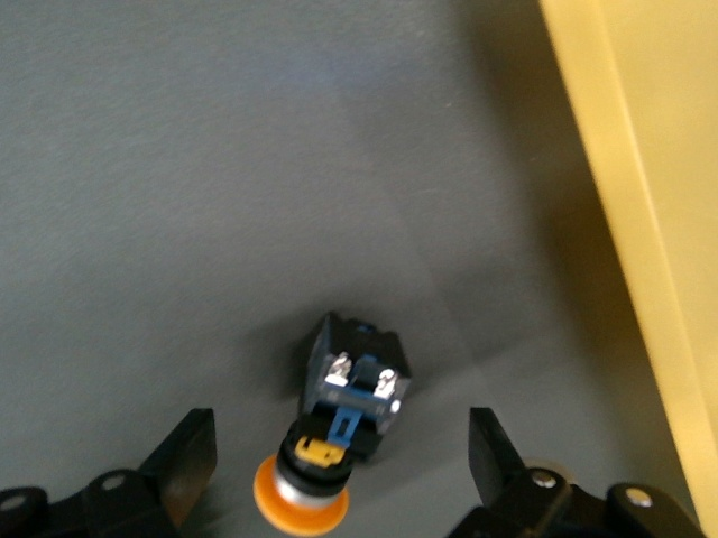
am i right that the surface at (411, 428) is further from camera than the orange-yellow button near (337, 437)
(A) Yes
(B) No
A
